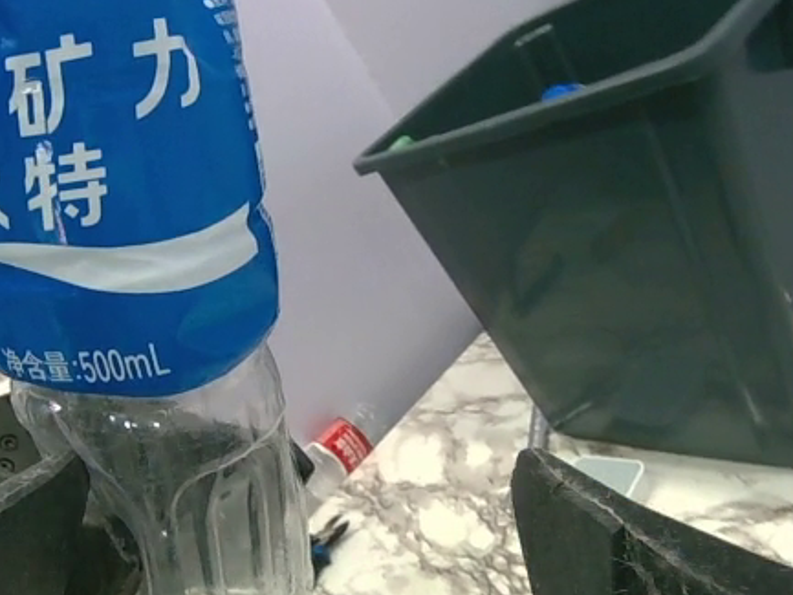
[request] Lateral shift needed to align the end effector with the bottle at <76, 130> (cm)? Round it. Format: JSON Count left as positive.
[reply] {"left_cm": 3}
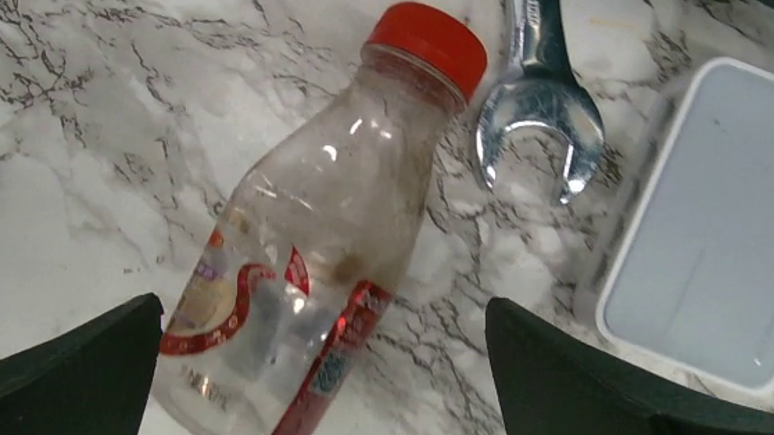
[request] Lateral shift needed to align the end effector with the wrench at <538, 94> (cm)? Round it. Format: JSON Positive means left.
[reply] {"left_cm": -8}
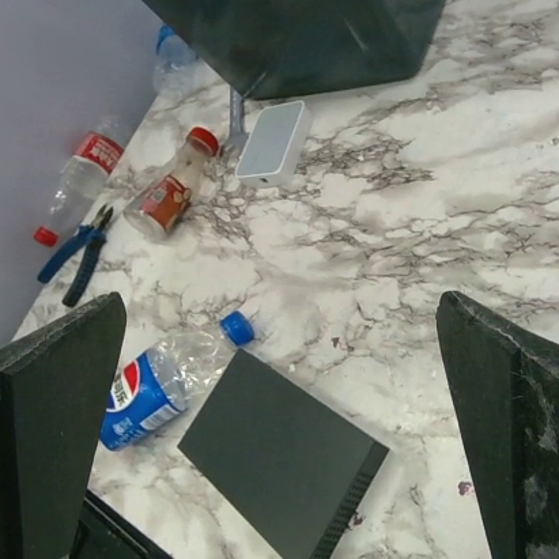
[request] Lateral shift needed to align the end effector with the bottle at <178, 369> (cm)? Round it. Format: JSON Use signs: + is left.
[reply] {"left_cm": 10}
